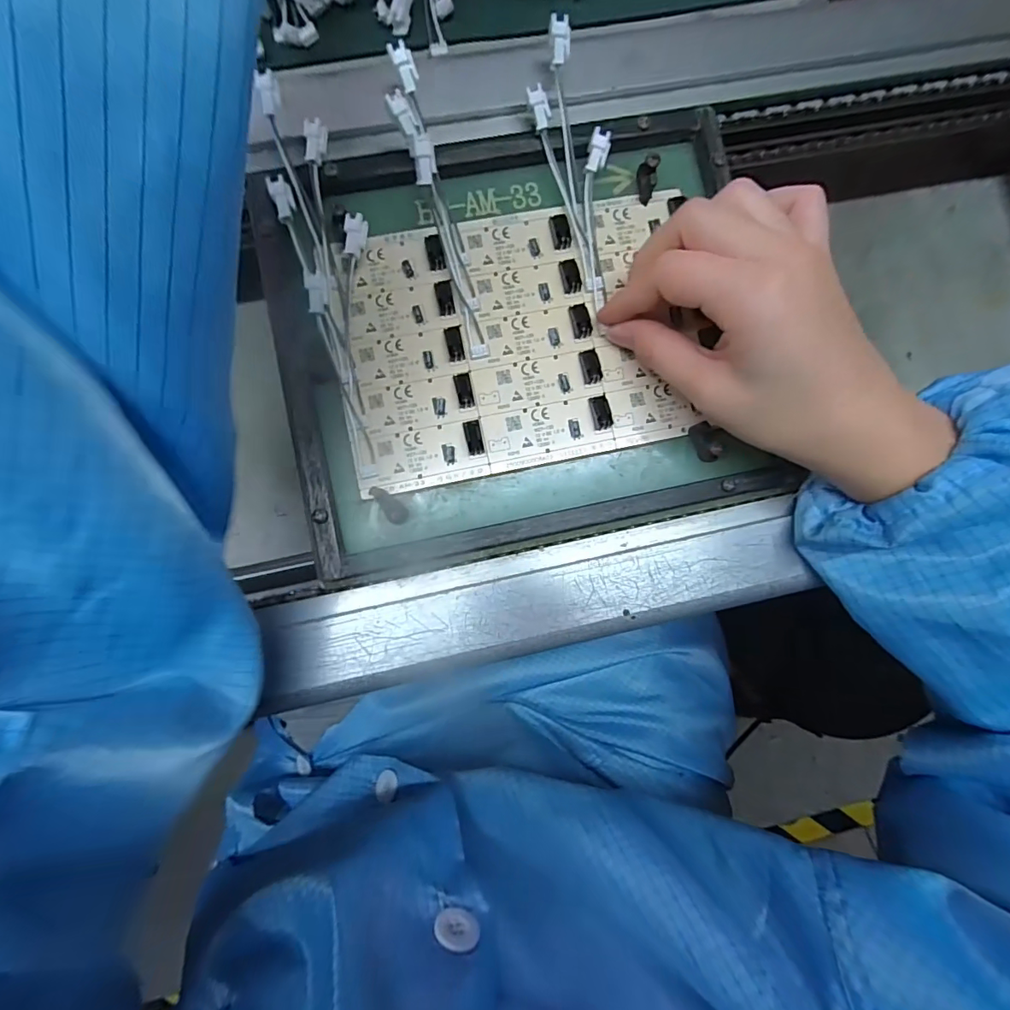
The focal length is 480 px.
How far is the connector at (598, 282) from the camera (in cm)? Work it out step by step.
Endpoints: (599, 126), (595, 310)
True size ~ 9.4 cm
Size in the image = sqrt((599 - 595)**2 + (310 - 126)**2) = 184 px
Distance from the camera = focal length * true size / size in the image = 480 * 9.4 / 184 = 24.5 cm
